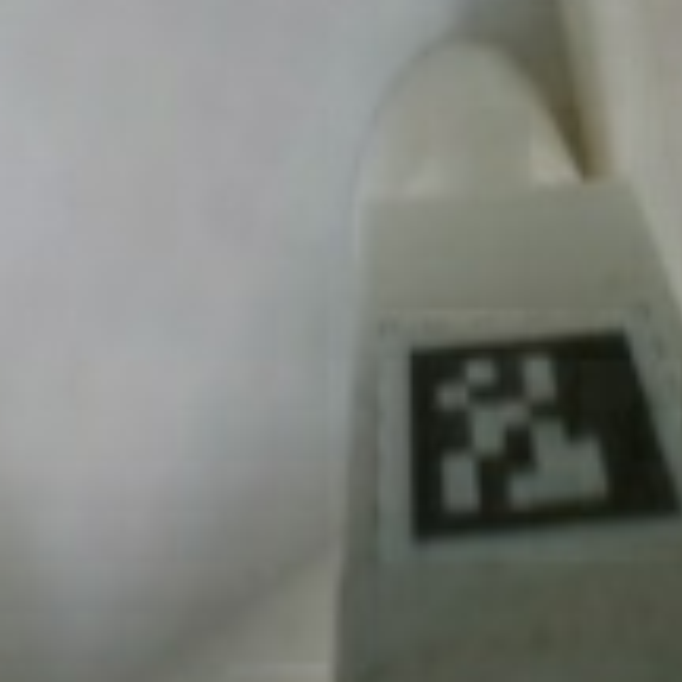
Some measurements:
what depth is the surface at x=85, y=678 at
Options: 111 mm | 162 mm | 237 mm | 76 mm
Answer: 162 mm
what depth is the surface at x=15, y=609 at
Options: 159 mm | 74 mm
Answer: 159 mm
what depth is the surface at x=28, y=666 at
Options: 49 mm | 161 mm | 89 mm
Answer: 161 mm
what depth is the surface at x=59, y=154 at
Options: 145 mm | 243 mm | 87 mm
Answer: 145 mm
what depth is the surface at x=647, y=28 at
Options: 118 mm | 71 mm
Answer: 118 mm
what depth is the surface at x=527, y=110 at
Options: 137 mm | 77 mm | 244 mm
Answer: 137 mm
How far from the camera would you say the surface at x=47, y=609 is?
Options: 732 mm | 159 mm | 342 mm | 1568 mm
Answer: 159 mm
